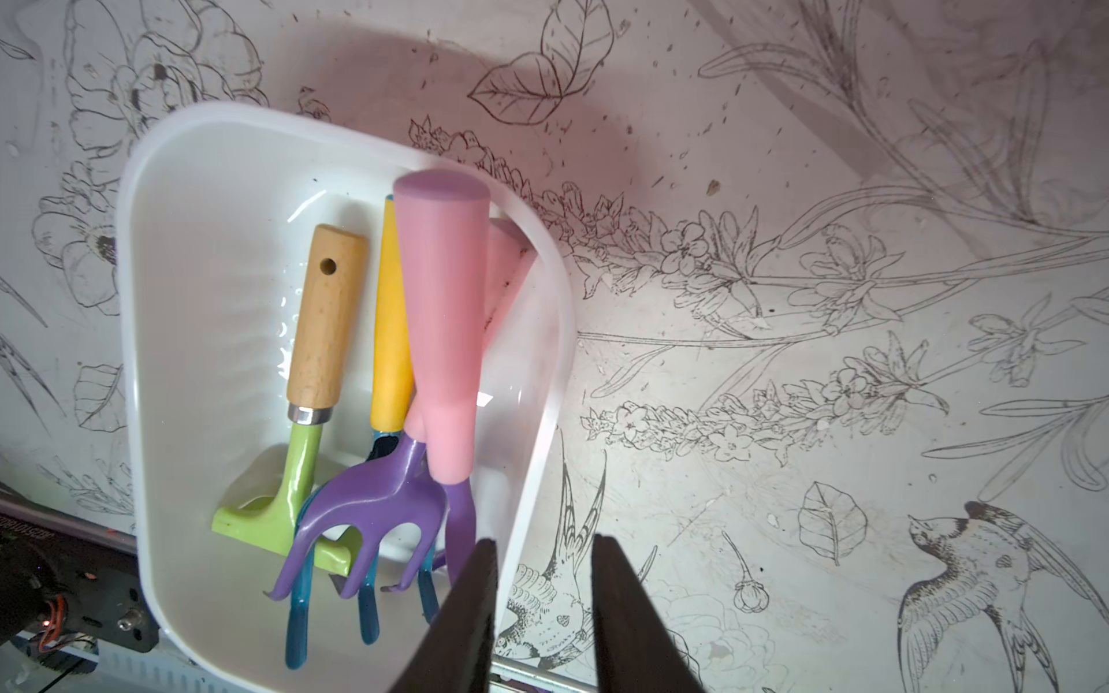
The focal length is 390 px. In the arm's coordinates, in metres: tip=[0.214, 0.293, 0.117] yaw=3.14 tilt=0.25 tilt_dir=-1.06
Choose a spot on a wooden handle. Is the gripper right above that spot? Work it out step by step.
Wooden handle: pixel (341, 251)
Going straight down, the gripper lands at: (573, 388)
Gap right in the image ≈ -0.103 m
Gap up in the image ≈ 0.064 m
Image right, in the arm's axes = (cos(yaw), sin(yaw)) = (cos(3.14), sin(3.14)) = (-1.000, 0.002)
Image up, in the arm's axes = (-sin(yaw), cos(yaw)) = (-0.002, -1.000)
Move = gap right × image right + gap up × image up = -0.103 × (-1.000, 0.002) + 0.064 × (-0.002, -1.000) = (0.103, -0.064) m
Goal = tip + move = (0.214, 0.293) + (0.103, -0.064) = (0.317, 0.229) m
Length of the move = √(0.103² + (-0.064)²) = 0.121 m
Lined up (within 0.02 m)? 0.121 ≥ 0.02, so no
